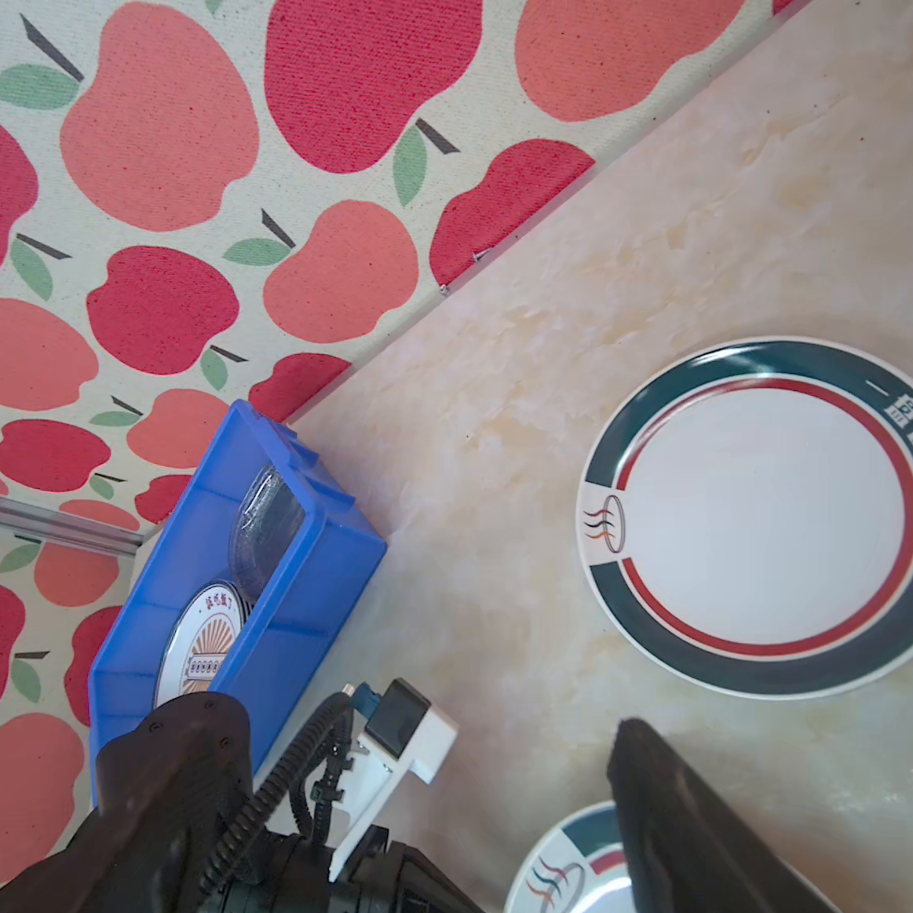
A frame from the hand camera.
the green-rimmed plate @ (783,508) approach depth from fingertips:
0.170 m
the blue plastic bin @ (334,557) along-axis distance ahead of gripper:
0.300 m
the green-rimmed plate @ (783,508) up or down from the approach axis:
Down
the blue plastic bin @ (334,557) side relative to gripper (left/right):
Left
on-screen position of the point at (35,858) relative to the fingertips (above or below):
Below
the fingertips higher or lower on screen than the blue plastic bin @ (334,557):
Lower
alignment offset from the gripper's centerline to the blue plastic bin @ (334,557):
0.062 m to the left; 0.190 m down
